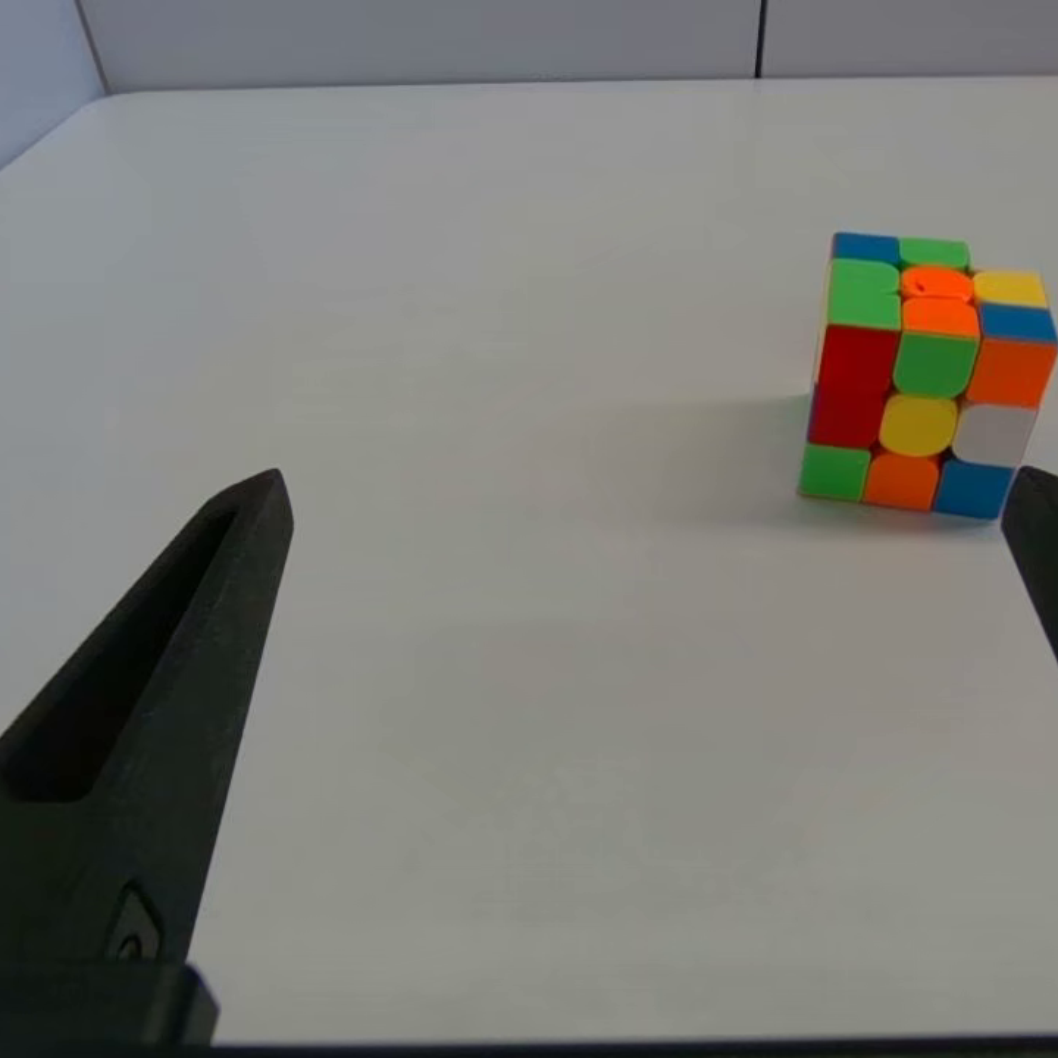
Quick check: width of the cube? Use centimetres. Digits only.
5.6
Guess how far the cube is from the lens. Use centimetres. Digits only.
23.2
